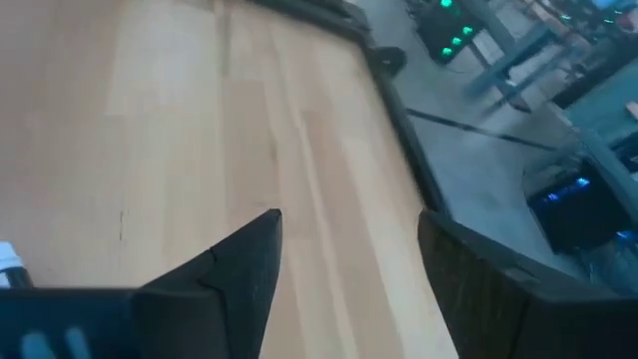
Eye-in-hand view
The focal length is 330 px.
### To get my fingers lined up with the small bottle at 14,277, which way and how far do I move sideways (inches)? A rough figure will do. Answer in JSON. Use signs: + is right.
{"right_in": -7}

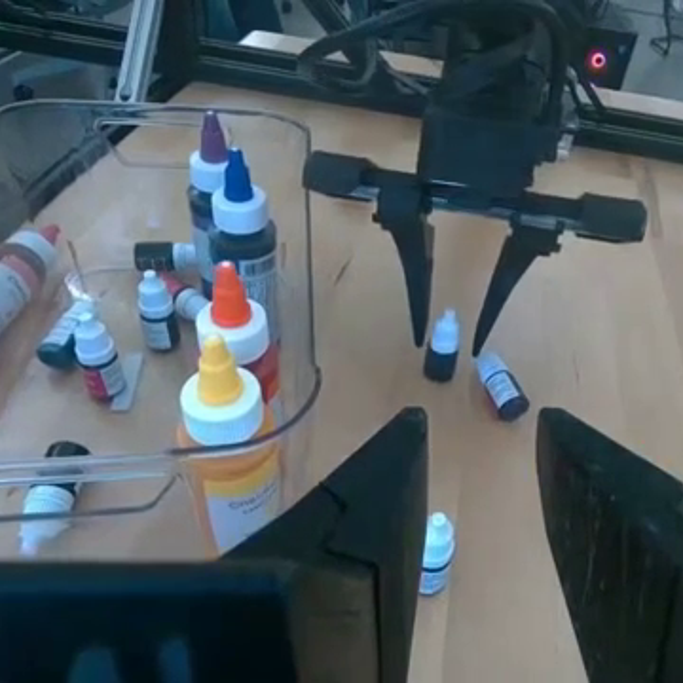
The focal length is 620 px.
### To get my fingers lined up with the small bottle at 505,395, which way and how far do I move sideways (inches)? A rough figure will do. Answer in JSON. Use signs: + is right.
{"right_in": 1}

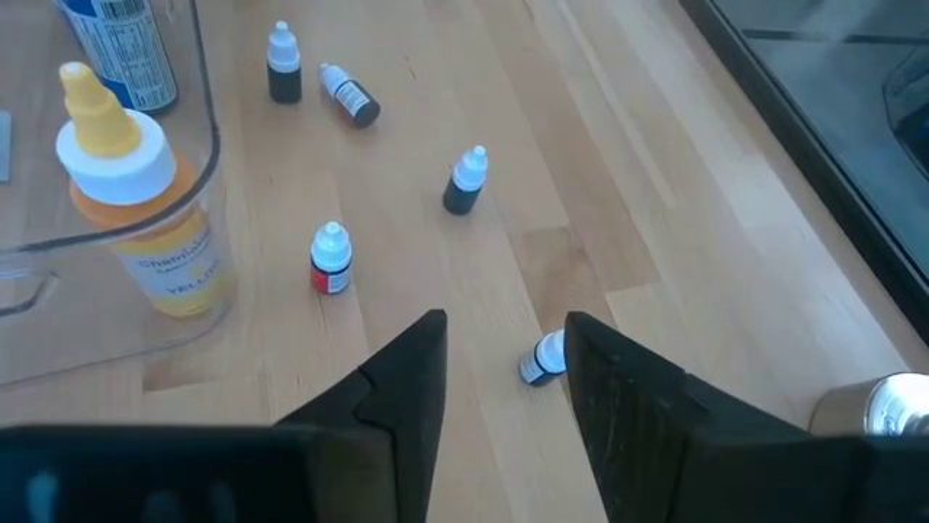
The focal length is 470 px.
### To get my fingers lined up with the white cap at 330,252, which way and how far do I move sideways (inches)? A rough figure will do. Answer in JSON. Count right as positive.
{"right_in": -3}

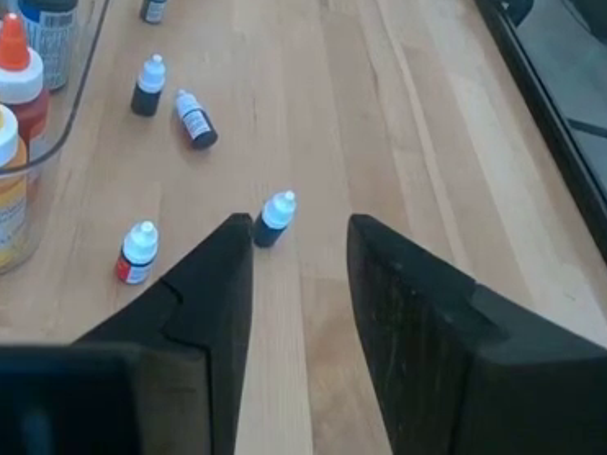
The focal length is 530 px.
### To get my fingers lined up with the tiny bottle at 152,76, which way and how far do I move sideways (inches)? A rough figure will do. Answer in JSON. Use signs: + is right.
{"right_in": -3}

